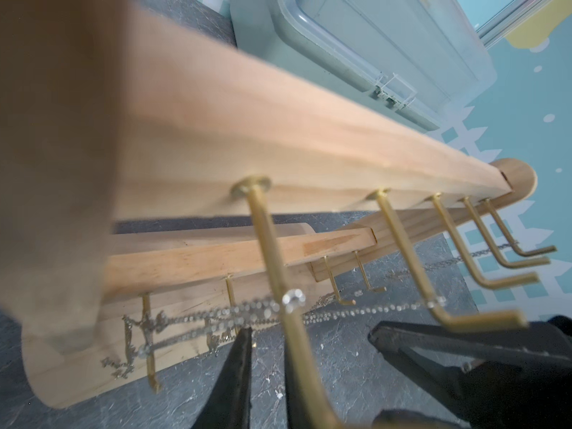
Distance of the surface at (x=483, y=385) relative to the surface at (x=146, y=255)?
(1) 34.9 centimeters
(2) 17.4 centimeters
2

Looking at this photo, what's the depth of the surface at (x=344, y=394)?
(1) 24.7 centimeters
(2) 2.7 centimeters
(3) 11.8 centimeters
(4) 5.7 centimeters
1

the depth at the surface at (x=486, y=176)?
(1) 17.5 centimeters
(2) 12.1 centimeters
2

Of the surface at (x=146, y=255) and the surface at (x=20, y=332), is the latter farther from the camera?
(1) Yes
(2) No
1

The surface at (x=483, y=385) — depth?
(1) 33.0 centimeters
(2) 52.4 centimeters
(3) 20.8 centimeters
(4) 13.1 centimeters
4

